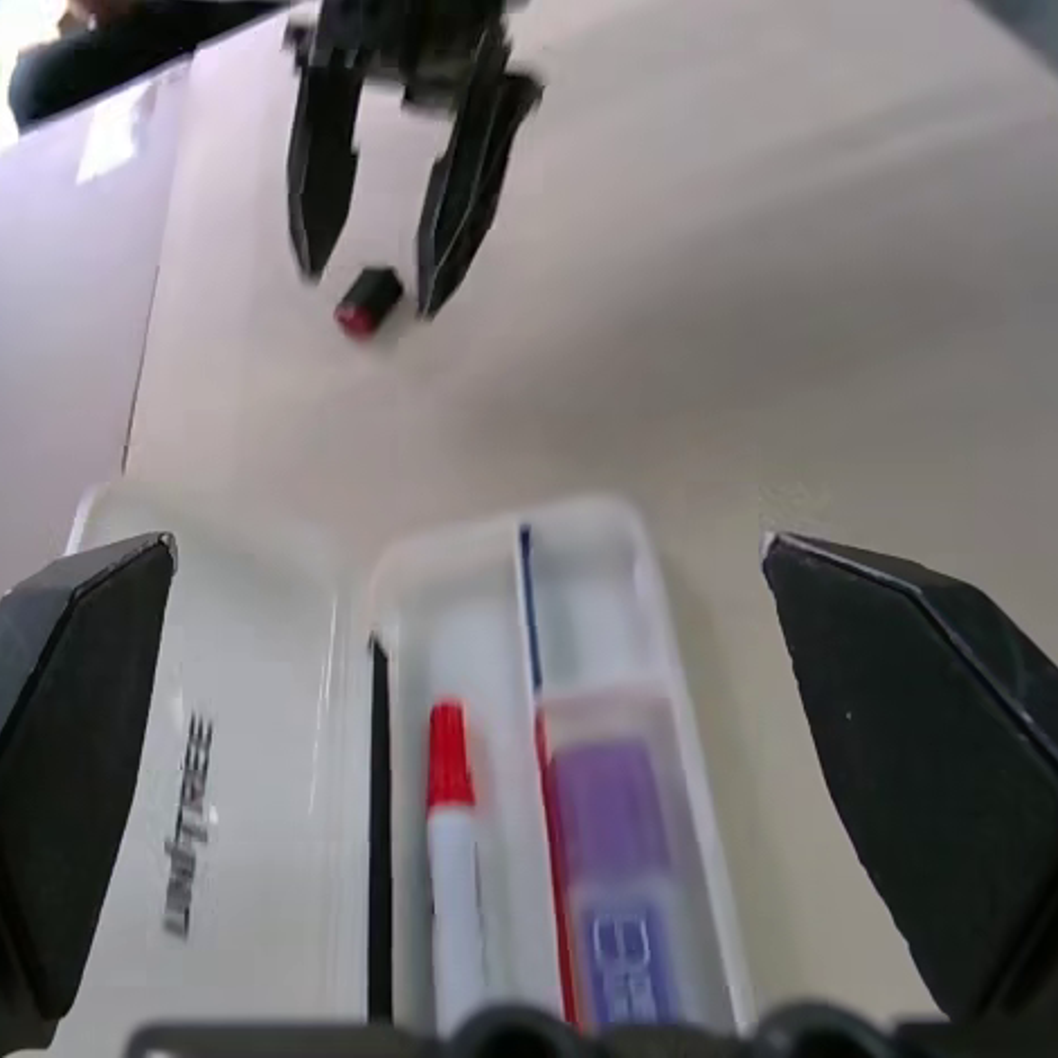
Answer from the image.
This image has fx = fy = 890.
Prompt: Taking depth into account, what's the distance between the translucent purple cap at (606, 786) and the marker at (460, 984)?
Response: Straight line: 5.9 centimeters.

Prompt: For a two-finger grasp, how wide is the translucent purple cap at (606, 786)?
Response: Just about 2.5 centimeters.

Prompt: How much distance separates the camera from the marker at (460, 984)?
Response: It's roughly 20.9 centimeters from the lens.

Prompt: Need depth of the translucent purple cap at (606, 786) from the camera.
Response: Its depth is about 22.1 centimeters.

